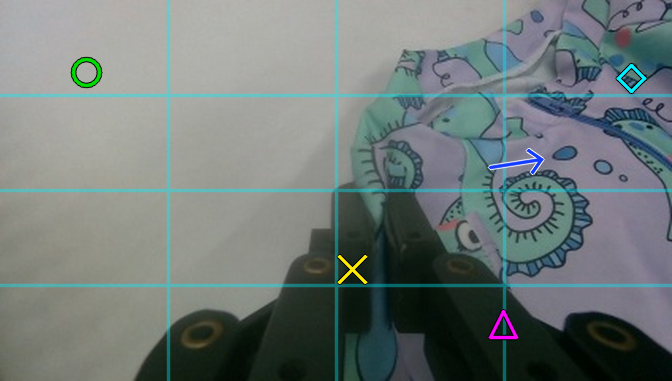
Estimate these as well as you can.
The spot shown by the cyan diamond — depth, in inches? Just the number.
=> 6.5
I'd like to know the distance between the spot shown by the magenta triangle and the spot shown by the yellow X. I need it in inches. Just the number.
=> 1.4
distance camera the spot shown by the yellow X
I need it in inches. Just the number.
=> 3.2
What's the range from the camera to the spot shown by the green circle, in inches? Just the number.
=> 6.8
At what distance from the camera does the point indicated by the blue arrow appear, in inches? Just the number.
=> 5.3
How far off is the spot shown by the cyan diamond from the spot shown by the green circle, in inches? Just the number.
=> 10.6
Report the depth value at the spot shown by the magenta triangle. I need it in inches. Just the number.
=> 2.1
